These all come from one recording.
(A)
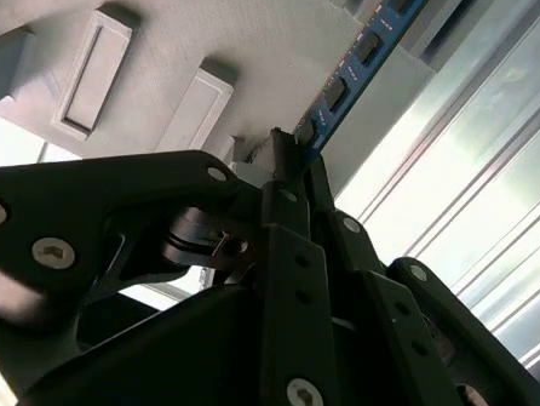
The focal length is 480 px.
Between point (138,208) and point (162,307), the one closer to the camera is point (138,208).
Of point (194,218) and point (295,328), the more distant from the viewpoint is point (194,218).
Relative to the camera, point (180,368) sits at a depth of 6.9 cm.
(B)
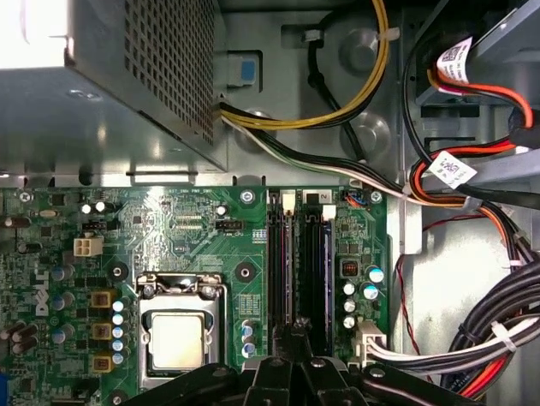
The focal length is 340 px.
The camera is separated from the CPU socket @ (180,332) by 18.8 cm.
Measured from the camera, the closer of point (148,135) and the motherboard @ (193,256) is point (148,135).
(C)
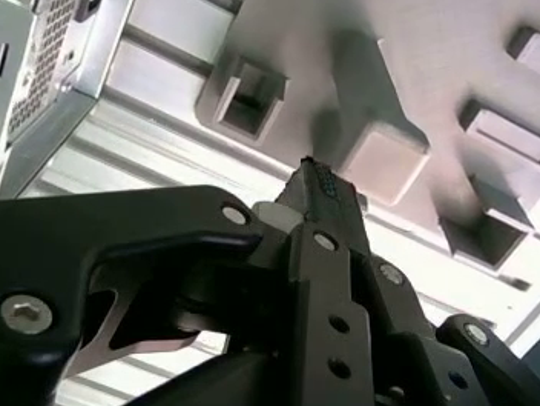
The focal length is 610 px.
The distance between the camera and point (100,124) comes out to 37.9 cm.
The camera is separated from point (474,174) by 37.7 cm.
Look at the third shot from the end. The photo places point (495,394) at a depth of 9.6 cm.
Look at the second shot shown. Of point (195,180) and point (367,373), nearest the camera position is point (367,373).
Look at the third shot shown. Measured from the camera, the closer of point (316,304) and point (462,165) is point (316,304).
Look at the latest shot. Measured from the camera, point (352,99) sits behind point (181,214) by 16.9 cm.
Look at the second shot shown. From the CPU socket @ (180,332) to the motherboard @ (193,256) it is 4.3 cm.
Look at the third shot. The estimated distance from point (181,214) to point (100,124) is 28.7 cm.
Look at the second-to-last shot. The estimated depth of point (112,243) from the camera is 19.7 cm.
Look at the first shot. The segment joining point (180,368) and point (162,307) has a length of 22.8 cm.
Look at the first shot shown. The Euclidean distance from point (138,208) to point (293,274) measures 3.4 cm.
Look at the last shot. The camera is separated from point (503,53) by 34.1 cm.
